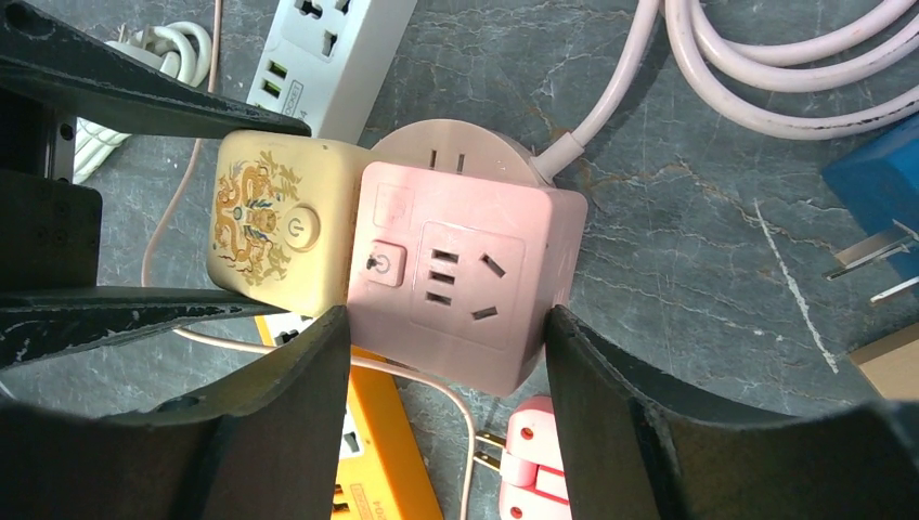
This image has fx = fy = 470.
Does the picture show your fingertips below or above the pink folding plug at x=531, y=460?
Above.
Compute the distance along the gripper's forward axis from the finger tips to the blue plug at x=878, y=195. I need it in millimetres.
16 mm.
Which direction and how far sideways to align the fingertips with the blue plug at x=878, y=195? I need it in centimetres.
Right: 12.1 cm.
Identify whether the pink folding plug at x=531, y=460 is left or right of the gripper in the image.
Right.
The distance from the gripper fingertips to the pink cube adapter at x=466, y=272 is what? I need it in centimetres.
2.5 cm.
